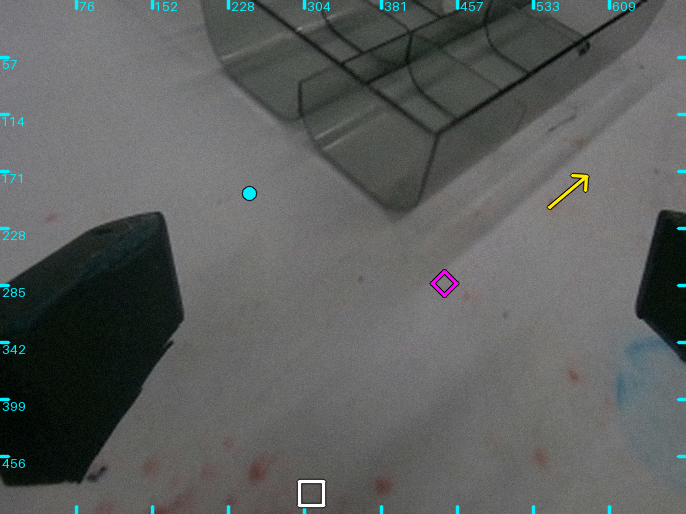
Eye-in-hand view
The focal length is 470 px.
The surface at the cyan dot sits 17 cm from the camera.
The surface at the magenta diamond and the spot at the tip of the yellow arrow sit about 9 cm from each other.
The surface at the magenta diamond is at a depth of 16 cm.
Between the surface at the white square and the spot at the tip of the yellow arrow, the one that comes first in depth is the surface at the white square.
